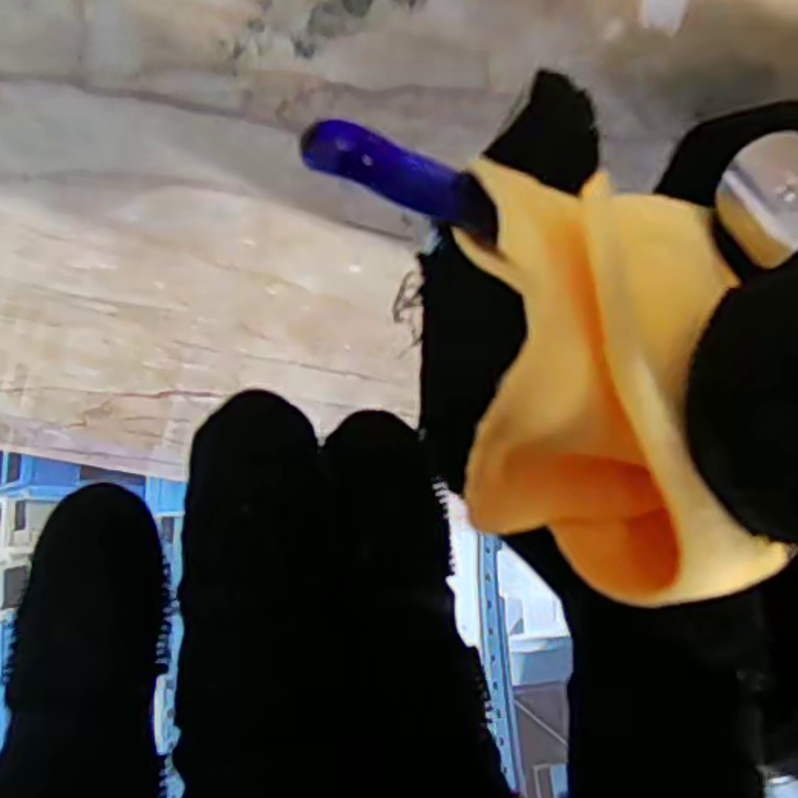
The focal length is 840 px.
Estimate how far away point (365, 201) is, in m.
0.17
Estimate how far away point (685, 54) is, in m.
0.12
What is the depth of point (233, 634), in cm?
9.6
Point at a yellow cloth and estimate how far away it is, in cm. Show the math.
Pixel: (610, 264)
Opposite edges: (620, 195), (630, 603)
Apparent span = sqrt((630 - 620)**2 + (603 - 195)**2) = 408 px
Real span ~ 4.7 cm
Distance = focal length * real span / apparent span = 840 * 4.7 / 408 = 9.7 cm
